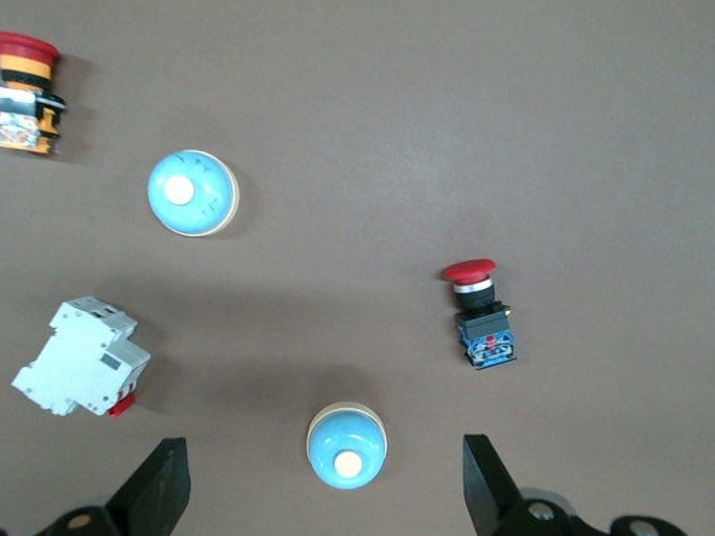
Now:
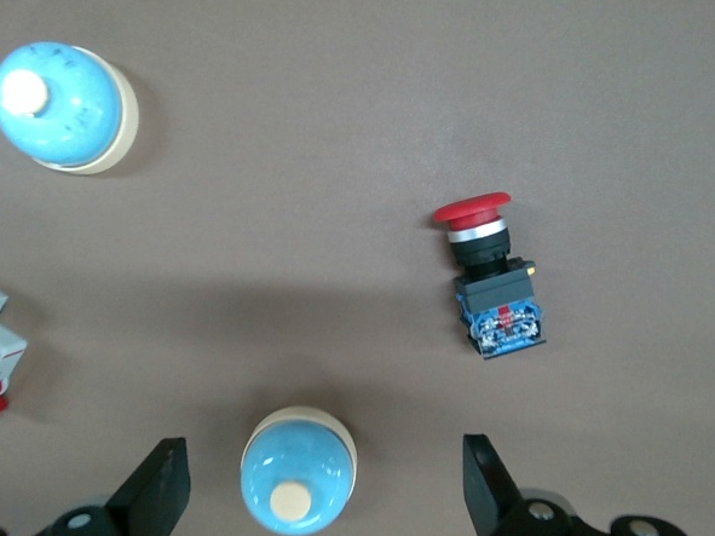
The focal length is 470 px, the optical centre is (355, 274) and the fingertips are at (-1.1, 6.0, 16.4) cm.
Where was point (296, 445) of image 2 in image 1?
[349, 427]
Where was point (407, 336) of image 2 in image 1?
[422, 353]
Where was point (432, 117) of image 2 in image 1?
[443, 205]
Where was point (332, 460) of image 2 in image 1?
[372, 437]
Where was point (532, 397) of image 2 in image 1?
[507, 395]
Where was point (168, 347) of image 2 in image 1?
[254, 359]
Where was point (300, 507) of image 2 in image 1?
[354, 468]
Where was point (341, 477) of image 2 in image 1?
[379, 448]
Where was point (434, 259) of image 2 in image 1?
[443, 301]
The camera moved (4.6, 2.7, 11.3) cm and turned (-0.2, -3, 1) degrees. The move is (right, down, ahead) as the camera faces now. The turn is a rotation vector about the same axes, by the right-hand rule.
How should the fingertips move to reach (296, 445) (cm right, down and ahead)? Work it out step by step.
Same point in image 1: (349, 427)
Lens distortion: small
With the camera's turn undone = (349, 427) rotated by (0.2, 3, -1) degrees = (376, 425)
Disparity in x = 376 - 296 = 80 px
Pixels from centre = 376 - 355 = 21 px
Depth = (focal length * move right - pixels from centre * move ahead) / disparity = (470 * 4.6 - 21 * 11.3) / 80 = (2162 - 237.3) / 80 = 1924.7 / 80 = 24.1 cm
Right of the camera = (x - centre x) * depth / focal length = (296 - 355) * 24.1 / 470 = -3.0 cm
Down from the camera = (y - centre y) * depth / focal length = (445 - 274) * 24.1 / 470 = 8.8 cm
Offset = (right, down, depth) - fingertips = (-3.0, 8.8, 24.1) - (-1.1, 6.0, 16.4) = (-1.9, 2.8, 7.7) cm
Between the fingers? no
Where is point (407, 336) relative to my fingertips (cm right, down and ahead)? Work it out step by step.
Same point in image 1: (422, 353)
Lens distortion: small
With the camera's turn undone = (422, 353) rotated by (0.2, 3, -1) degrees = (449, 351)
Disparity in x = 449 - 407 = 42 px
Pixels from centre = 449 - 355 = 94 px
Depth = (focal length * move right - pixels from centre * move ahead) / disparity = (470 * 4.6 - 94 * 11.3) / 42 = (2162 - 1062.2) / 42 = 1099.8 / 42 = 26.2 cm
Right of the camera = (x - centre x) * depth / focal length = (407 - 355) * 26.2 / 470 = 2.9 cm
Down from the camera = (y - centre y) * depth / focal length = (336 - 274) * 26.2 / 470 = 3.5 cm
Offset = (right, down, depth) - fingertips = (2.9, 3.5, 26.2) - (-1.1, 6.0, 16.4) = (4.0, -2.5, 9.8) cm
Between the fingers? no
